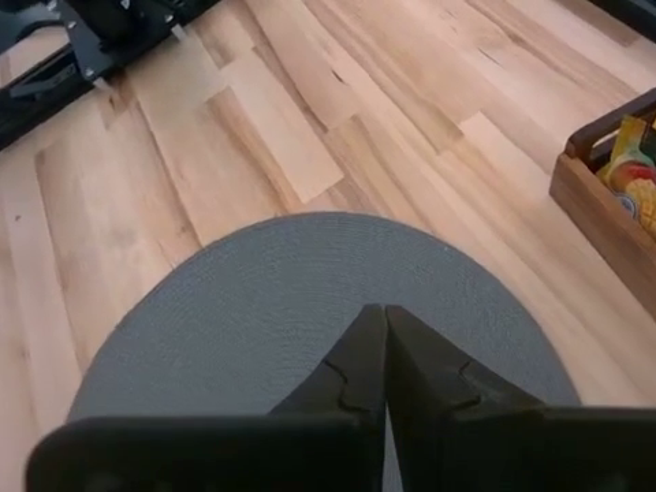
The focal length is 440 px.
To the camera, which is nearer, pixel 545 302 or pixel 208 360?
pixel 545 302

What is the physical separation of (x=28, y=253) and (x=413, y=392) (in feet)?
1.592

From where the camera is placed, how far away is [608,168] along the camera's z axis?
251 mm

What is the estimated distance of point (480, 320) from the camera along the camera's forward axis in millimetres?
286

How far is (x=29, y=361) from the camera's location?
0.392 meters

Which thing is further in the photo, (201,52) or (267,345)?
(201,52)

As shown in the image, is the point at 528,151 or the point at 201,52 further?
the point at 201,52

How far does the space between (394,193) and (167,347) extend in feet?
0.707

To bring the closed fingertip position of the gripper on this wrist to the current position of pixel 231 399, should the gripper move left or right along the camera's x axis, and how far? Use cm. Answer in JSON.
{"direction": "left", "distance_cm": 8.3}

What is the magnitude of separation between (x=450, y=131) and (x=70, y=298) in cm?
36.4

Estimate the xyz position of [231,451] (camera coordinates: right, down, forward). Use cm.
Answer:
(-0.8, 1.6, 3.5)

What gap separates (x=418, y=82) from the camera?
38.2 centimetres

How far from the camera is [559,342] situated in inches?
10.53

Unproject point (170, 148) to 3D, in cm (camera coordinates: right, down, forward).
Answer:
(-15.7, -9.7, 44.6)

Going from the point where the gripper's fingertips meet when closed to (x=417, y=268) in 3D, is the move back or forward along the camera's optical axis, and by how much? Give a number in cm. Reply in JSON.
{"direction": "forward", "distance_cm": 20.4}

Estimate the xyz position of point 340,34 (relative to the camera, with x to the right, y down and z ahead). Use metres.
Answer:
(0.013, -0.208, 0.436)

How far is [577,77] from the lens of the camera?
33.6cm

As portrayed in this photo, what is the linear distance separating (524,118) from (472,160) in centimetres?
5.3

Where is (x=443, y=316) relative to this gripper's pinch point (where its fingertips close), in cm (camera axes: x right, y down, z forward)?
(6.3, 2.8, 18.6)

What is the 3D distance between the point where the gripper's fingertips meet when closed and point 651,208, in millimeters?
208

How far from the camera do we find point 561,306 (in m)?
0.275

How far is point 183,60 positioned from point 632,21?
430mm

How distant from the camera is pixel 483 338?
28.1 centimetres

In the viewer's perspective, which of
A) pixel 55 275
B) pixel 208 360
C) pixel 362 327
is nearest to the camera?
pixel 362 327

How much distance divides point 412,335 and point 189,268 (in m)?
0.319

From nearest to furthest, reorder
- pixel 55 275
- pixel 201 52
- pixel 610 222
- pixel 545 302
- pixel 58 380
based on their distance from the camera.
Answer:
pixel 610 222, pixel 545 302, pixel 58 380, pixel 55 275, pixel 201 52

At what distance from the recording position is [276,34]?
18.29 inches
